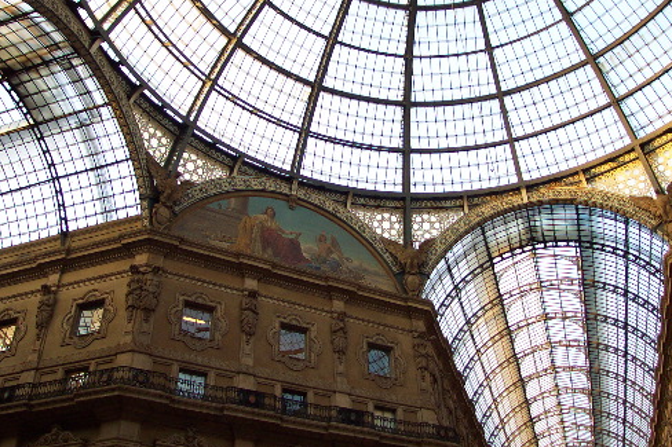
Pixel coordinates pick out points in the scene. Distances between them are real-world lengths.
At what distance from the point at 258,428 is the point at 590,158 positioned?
22441mm

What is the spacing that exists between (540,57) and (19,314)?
28.4m

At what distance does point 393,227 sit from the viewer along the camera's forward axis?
37459 mm

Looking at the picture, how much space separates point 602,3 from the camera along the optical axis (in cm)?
3609

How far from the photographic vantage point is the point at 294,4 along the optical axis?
36.3 metres

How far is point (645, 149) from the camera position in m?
35.5

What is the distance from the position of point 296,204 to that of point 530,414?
38718 millimetres

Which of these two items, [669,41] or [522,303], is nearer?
[669,41]

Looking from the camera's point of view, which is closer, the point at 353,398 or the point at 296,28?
the point at 353,398

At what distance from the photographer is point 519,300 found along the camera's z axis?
5071cm

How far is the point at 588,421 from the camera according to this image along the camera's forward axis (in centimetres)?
6689

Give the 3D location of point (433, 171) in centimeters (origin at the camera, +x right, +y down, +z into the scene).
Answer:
(535, -289, 3957)

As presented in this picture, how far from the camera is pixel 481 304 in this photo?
48.3 m

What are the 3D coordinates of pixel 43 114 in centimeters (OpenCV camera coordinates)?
(-1311, -488, 3226)

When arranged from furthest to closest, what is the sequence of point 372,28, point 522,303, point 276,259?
point 522,303
point 372,28
point 276,259

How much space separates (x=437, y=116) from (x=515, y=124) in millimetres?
4311

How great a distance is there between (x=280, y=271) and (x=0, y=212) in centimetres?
1428

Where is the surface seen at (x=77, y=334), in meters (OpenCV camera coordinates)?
(-9.96, 4.30, 27.92)

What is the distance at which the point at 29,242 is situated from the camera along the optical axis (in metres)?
33.3

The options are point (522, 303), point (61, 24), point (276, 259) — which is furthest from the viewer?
point (522, 303)

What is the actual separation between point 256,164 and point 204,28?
22.8 ft

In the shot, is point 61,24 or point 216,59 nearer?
point 61,24

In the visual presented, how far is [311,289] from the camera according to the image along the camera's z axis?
3164 centimetres
